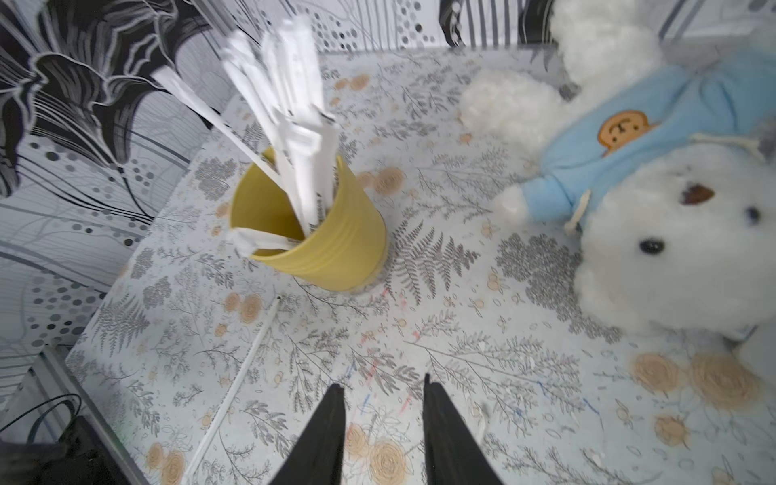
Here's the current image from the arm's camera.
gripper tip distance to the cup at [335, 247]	15.0 cm
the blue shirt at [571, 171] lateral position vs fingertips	right 16.6 cm
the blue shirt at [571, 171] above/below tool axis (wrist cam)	up 3.2 cm
